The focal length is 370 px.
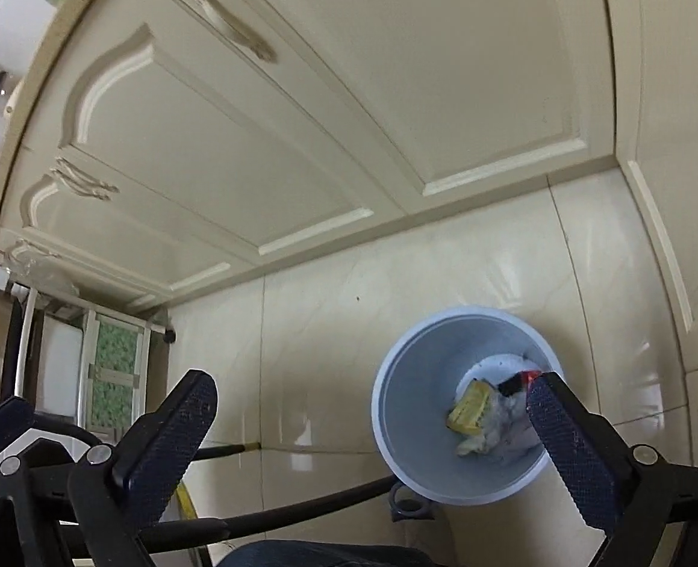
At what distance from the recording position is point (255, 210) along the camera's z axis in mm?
714

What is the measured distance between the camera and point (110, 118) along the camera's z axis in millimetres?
431

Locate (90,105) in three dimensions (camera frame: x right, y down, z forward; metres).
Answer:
(-0.381, -0.252, 0.397)

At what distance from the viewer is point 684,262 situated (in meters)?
0.374

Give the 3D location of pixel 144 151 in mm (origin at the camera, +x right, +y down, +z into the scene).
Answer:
(-336, -209, 513)

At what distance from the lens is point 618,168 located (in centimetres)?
59.2

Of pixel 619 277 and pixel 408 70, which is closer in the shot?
pixel 408 70

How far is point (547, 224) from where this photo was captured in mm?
664

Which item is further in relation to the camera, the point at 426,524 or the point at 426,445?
the point at 426,524

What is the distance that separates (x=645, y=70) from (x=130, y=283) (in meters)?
1.293

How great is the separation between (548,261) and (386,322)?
36.5 cm

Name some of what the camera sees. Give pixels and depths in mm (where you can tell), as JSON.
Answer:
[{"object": "rack", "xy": [109, 363], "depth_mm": 996}, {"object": "red wrapper", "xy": [526, 376]}, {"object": "light blue bin", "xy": [412, 394], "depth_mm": 533}, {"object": "dark rod", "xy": [283, 513]}, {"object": "yellow wrapper", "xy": [469, 405], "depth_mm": 600}]

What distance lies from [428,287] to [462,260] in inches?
3.64

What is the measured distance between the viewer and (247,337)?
102.5 centimetres

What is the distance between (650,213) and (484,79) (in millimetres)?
346

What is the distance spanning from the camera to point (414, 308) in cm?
77.8

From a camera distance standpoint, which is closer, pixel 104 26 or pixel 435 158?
pixel 104 26

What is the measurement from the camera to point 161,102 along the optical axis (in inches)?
16.75
